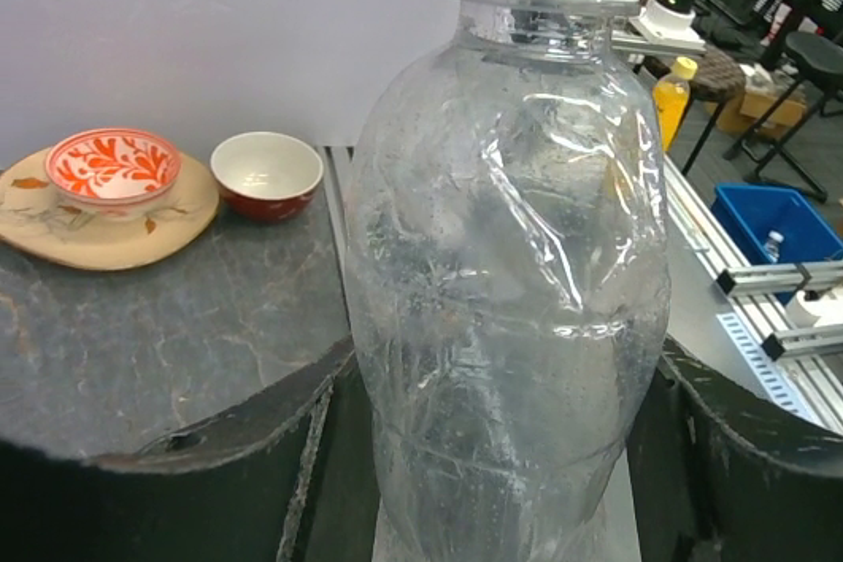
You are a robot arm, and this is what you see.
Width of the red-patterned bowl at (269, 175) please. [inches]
4.7 in
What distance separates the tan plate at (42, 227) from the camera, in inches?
23.4 in
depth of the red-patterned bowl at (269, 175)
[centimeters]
71.7 cm
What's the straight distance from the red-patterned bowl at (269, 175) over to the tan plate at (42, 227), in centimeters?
22.1 cm
